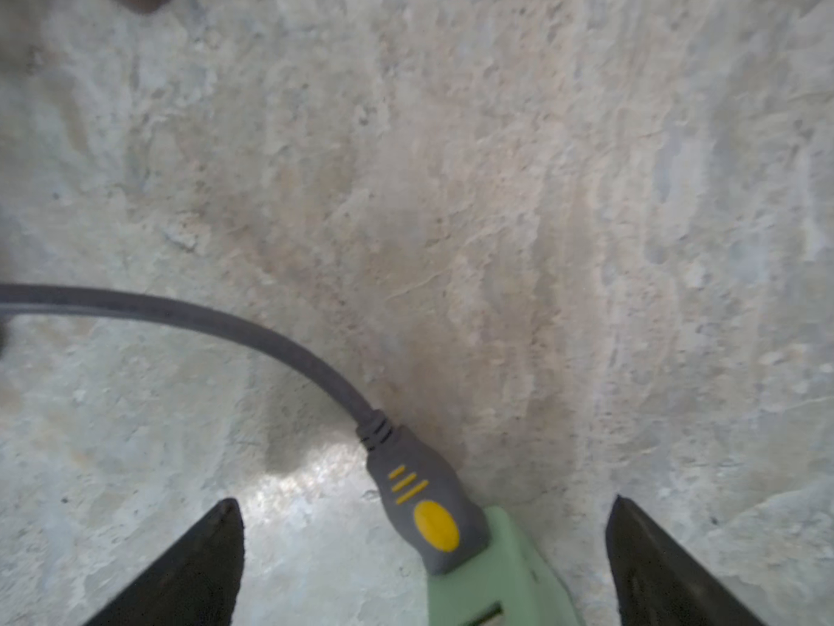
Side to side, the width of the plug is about 2 cm.
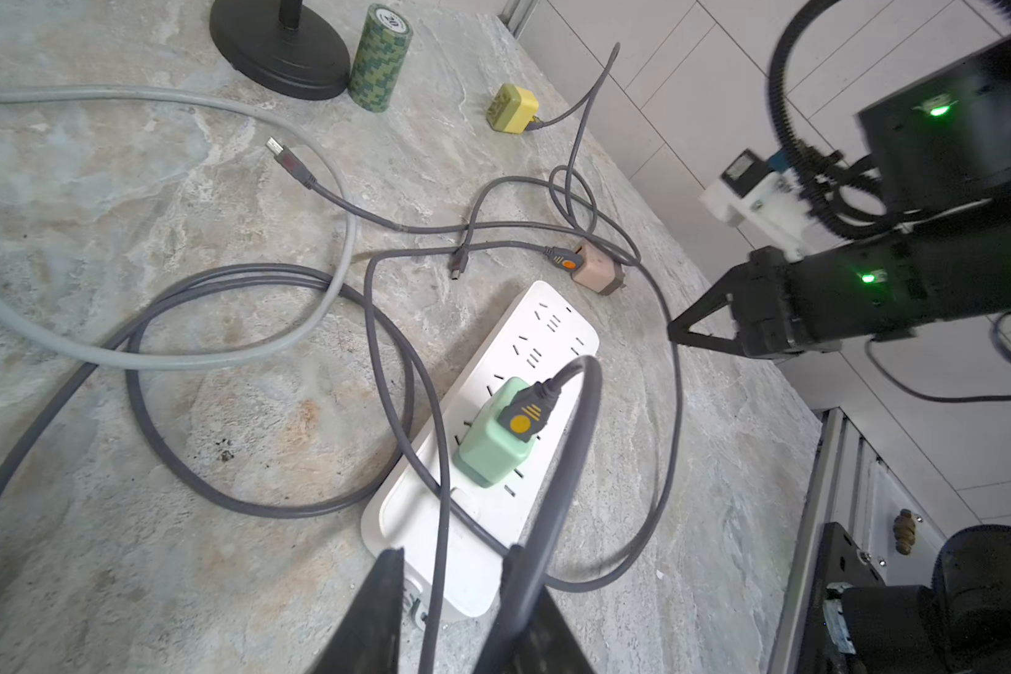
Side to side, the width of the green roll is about 4 cm.
